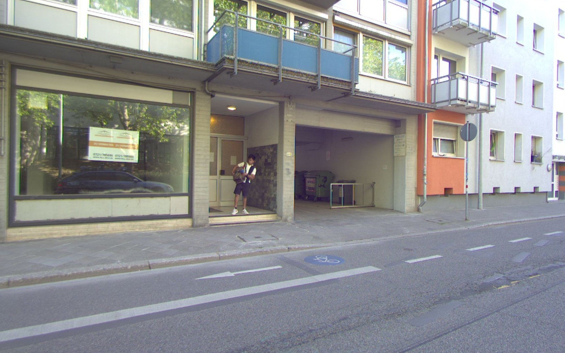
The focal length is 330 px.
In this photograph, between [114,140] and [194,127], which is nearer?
[114,140]

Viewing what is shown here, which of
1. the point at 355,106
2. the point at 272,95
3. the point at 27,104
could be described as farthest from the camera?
the point at 355,106

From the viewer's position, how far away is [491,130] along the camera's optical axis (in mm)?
15453

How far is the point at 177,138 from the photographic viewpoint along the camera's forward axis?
29.3 feet

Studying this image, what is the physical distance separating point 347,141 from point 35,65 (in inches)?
458

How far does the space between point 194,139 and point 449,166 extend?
34.1 ft

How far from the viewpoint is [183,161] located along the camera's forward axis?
869cm

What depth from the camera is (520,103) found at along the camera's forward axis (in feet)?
52.8

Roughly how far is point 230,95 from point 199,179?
7.85 feet

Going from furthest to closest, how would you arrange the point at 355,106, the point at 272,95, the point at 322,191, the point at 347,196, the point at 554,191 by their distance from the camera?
the point at 554,191 → the point at 322,191 → the point at 347,196 → the point at 355,106 → the point at 272,95

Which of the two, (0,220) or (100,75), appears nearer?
(0,220)

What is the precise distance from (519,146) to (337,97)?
11838 millimetres

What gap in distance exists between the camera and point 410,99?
12198mm

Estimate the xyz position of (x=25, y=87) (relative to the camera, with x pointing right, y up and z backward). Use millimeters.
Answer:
(-5244, 1733, -6603)

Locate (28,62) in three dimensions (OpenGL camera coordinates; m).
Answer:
(-5.06, 2.18, -6.46)

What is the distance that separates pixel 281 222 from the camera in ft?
29.8

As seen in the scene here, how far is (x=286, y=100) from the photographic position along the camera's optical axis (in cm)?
946

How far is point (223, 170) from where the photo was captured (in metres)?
11.2

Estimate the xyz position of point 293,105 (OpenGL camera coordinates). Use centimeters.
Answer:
(34, 214, -1022)

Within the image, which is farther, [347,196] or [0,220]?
[347,196]

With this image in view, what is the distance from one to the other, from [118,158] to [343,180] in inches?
325

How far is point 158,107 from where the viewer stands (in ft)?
27.2

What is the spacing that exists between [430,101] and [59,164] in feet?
61.1
